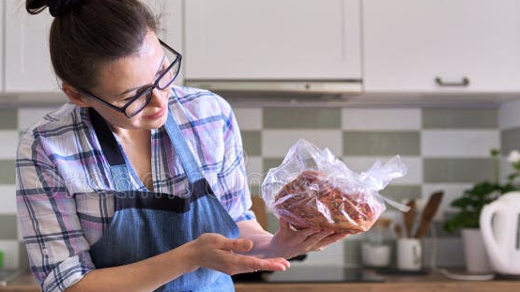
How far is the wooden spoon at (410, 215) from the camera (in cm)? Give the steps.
Edges: (412, 199), (408, 237)
True size across the line of sight: about 15.0 cm
Size in the image = sqrt((412 - 408)^2 + (237 - 199)^2) = 38 px
Focal length: about 680 px
Depth = focal length * true size / size in the image = 680 * 15.0 / 38 = 268.4 cm
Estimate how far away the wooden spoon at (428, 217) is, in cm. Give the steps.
Edges: (440, 190), (416, 238)
True size across the line of sight: about 20.5 cm
Size in the image = sqrt((440 - 416)^2 + (238 - 190)^2) = 54 px
Depth = focal length * true size / size in the image = 680 * 20.5 / 54 = 258.1 cm
